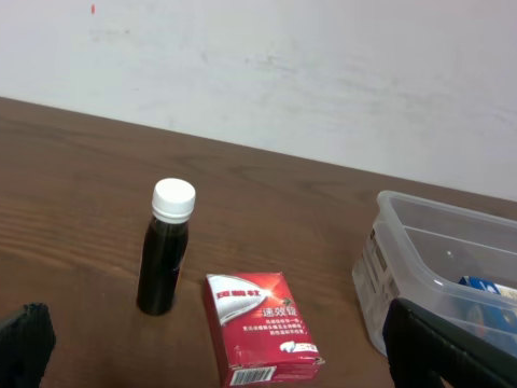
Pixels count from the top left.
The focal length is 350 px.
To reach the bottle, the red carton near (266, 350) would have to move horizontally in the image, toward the left.
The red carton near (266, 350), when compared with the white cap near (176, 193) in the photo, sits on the right.
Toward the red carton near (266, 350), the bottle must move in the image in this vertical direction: down.
